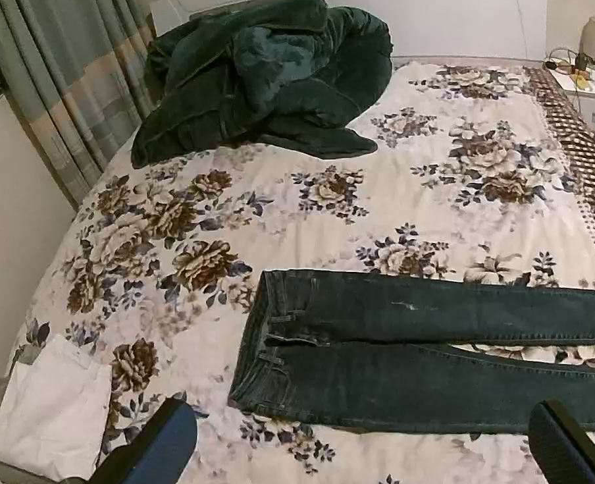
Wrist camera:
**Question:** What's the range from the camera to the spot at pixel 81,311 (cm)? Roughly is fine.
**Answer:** 116 centimetres

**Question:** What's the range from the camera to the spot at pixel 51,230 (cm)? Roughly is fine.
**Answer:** 164 centimetres

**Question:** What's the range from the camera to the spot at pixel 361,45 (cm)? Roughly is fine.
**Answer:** 176 centimetres

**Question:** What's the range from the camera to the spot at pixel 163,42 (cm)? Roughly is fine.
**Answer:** 202 centimetres

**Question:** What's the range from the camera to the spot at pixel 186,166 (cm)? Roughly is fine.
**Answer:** 154 centimetres

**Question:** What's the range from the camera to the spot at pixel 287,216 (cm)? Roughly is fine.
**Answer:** 124 centimetres

